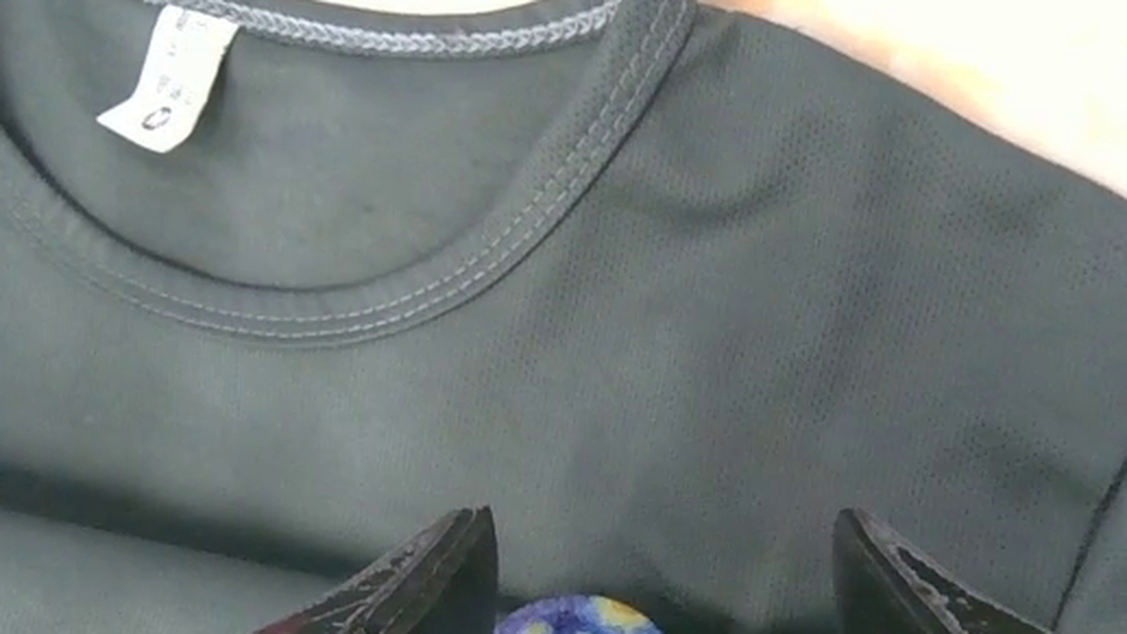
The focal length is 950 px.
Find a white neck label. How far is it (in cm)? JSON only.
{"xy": [153, 118], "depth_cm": 19.2}
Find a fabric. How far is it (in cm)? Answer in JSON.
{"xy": [570, 262], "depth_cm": 17.4}
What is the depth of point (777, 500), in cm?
16.4
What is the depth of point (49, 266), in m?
0.20
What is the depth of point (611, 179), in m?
0.17
